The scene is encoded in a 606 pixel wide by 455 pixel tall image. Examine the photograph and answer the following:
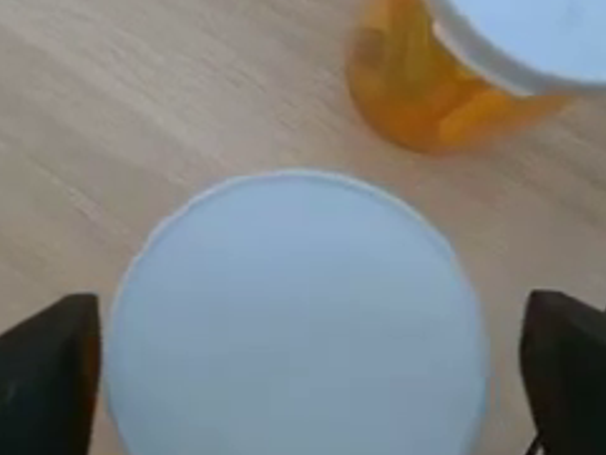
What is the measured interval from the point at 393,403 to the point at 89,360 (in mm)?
36

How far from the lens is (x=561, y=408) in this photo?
9.9cm

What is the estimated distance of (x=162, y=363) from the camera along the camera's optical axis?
93 millimetres

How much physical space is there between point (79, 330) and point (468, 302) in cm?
4.5

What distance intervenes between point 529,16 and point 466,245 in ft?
0.231

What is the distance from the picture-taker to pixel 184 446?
9.3cm

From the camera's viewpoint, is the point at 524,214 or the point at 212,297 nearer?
the point at 212,297

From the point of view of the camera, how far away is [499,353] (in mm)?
168

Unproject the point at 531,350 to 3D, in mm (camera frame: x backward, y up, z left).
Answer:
(-107, -16, -29)

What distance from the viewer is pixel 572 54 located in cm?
10.6

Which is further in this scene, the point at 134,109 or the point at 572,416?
the point at 134,109

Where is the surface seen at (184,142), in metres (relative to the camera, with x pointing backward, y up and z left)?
(-0.163, 0.017, 0.024)

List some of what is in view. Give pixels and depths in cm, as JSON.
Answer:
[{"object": "orange bottle", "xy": [290, 360], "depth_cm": 9.5}]

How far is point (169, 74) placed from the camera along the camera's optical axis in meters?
0.164

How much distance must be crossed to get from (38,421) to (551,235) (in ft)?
0.397

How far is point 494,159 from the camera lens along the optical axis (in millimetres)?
172

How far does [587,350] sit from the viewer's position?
0.092m
